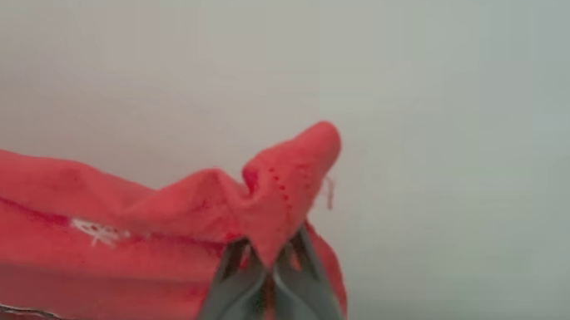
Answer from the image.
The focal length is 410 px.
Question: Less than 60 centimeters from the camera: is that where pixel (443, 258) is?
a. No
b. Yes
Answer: b.

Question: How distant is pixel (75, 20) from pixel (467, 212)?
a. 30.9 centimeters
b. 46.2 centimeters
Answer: a.

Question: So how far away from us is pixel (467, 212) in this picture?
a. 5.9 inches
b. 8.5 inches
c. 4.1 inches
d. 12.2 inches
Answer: d.

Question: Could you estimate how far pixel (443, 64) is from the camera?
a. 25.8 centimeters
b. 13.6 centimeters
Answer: a.

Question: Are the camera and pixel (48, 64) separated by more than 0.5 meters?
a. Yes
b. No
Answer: b.

